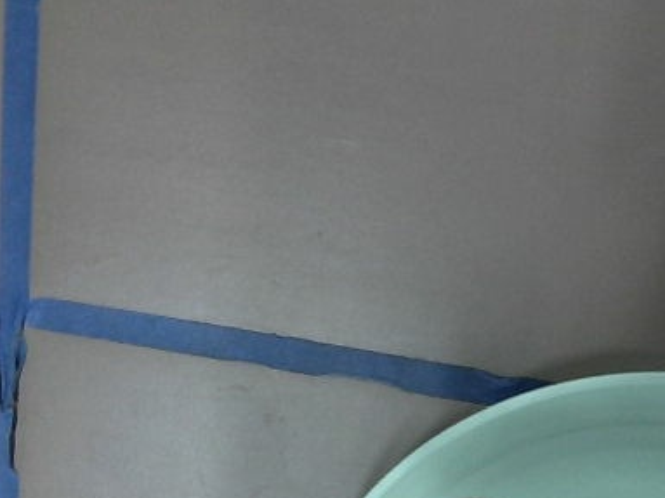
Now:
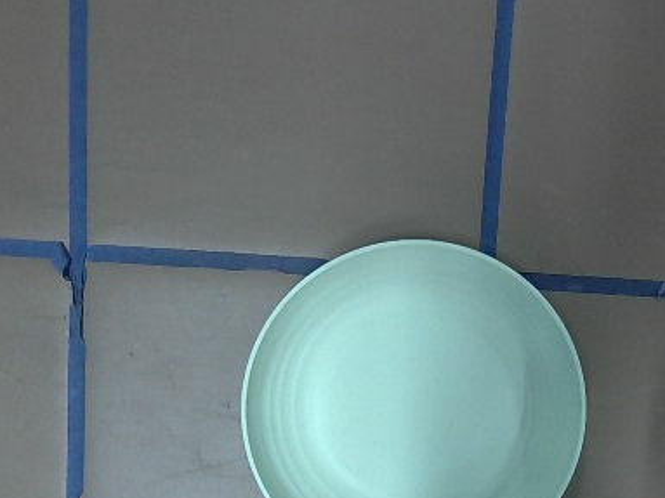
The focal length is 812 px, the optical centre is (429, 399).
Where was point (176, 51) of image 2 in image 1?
out of view
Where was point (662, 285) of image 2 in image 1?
out of view
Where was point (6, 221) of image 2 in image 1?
out of view
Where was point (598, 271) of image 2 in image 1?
out of view
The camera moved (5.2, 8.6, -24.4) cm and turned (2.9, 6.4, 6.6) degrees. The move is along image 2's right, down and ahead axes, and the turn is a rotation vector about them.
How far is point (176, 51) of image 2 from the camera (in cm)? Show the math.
Same point in image 1: out of view, so can't triangulate
Depth ≈ 44.8 cm
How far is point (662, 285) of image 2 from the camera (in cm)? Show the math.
Same point in image 1: out of view, so can't triangulate
Depth ≈ 48.6 cm
